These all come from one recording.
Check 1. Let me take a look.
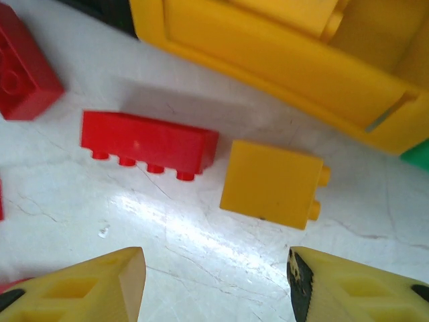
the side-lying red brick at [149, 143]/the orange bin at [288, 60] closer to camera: the orange bin
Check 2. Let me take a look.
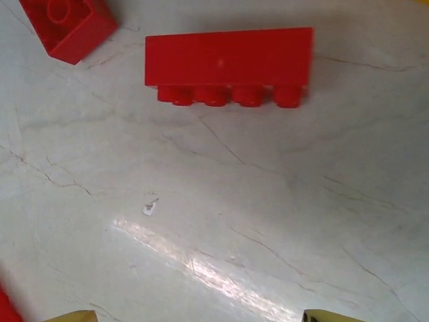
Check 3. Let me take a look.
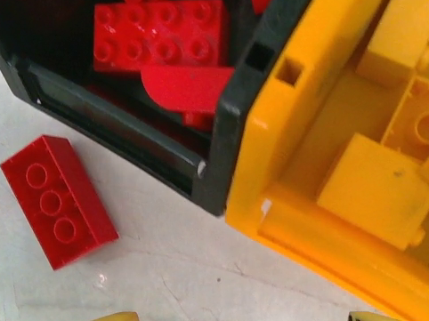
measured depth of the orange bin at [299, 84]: 9.5 centimeters
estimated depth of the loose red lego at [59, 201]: 18.3 centimeters
